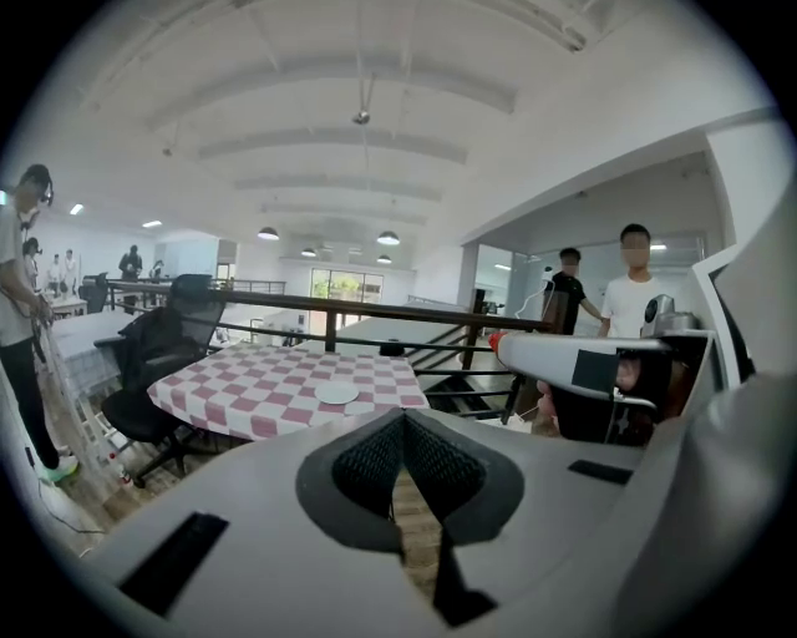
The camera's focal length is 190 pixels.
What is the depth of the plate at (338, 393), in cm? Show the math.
Real size ≈ 14.9 cm
Opposite edges: (315, 392), (358, 392)
Size in the image = 358 - 315 = 43 px
Distance from the camera = focal length × real size / size in the image = 190 × 14.9 / 43 = 65.8 cm
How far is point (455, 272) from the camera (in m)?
3.793
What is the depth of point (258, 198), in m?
3.836
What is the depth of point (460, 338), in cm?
271.3
